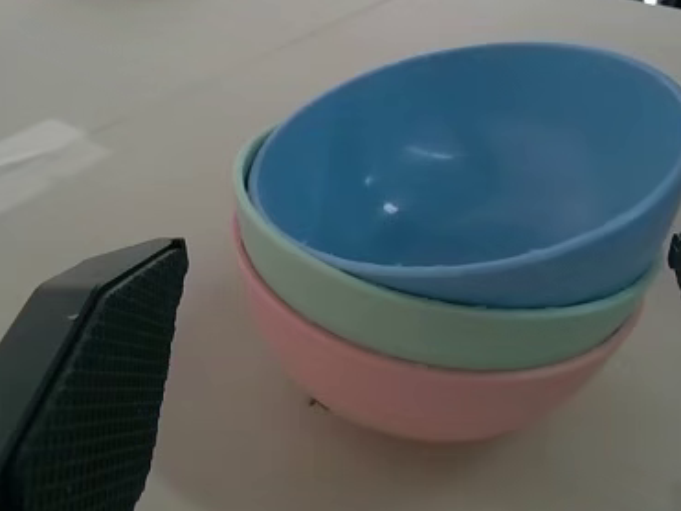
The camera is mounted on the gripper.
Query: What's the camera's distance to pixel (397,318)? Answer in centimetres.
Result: approx. 17.7 cm
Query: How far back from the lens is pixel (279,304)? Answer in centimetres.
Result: approx. 20.1 cm
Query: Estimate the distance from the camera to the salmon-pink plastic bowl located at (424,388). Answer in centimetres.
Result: approx. 18.6 cm
